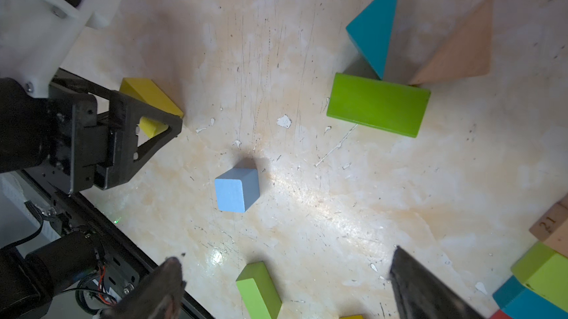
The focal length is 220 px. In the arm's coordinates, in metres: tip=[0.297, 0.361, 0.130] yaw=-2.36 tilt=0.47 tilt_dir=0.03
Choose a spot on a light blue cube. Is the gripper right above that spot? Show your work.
Light blue cube: at (238, 183)
Going straight down, the gripper lands at: (332, 181)
Gap right in the picture ≈ -0.078 m
Gap up in the picture ≈ -0.001 m
Picture right, in the arm's axes = (cos(yaw), sin(yaw)) = (cos(-2.36), sin(-2.36)) = (-0.710, -0.704)
Picture up, in the arm's axes = (-sin(yaw), cos(yaw)) = (0.704, -0.710)
Move = gap right × picture right + gap up × picture up = -0.078 × (-0.710, -0.704) + (-0.001) × (0.704, -0.710) = (0.055, 0.056) m
Target = tip + move = (0.297, 0.361) + (0.055, 0.056) = (0.352, 0.417) m
Length of the move = √(0.055² + 0.056²) = 0.078 m
Lined up (within 0.02 m)? 0.078 ≥ 0.02, so no
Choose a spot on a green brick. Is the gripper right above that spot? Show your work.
Green brick: at (379, 104)
Going straight down, the gripper lands at: (332, 181)
Gap right in the picture ≈ 0.034 m
Gap up in the picture ≈ 0.064 m
Picture right, in the arm's axes = (cos(yaw), sin(yaw)) = (cos(-2.36), sin(-2.36)) = (-0.710, -0.704)
Picture up, in the arm's axes = (-sin(yaw), cos(yaw)) = (0.704, -0.710)
Move = gap right × picture right + gap up × picture up = 0.034 × (-0.710, -0.704) + 0.064 × (0.704, -0.710) = (0.021, -0.069) m
Target = tip + move = (0.297, 0.361) + (0.021, -0.069) = (0.318, 0.292) m
Length of the move = √(0.021² + (-0.069)²) = 0.072 m
Lined up (within 0.02 m)? 0.072 ≥ 0.02, so no
